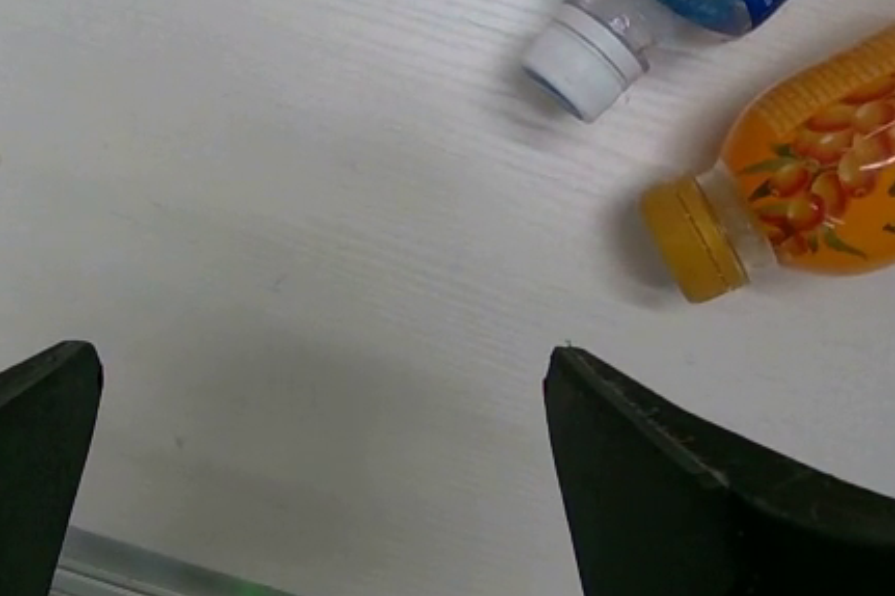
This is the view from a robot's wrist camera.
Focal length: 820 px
Prompt: If the robot picked up the cap at 578,61, would it need to carry it left or right to reach the orange bottle?
Response: right

Prompt: Does a forward move of 20 cm take the gripper's fingertips past the cap at 578,61? (yes/no)
Response: yes

